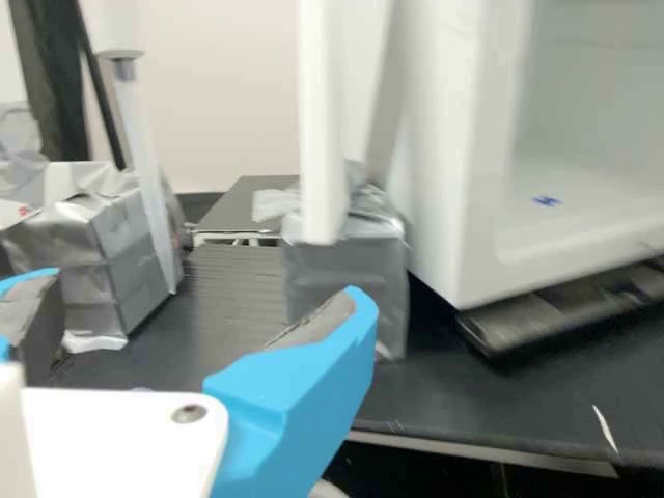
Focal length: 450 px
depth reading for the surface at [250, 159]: 1.21 metres
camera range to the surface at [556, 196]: 0.49 metres
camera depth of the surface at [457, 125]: 0.31 metres
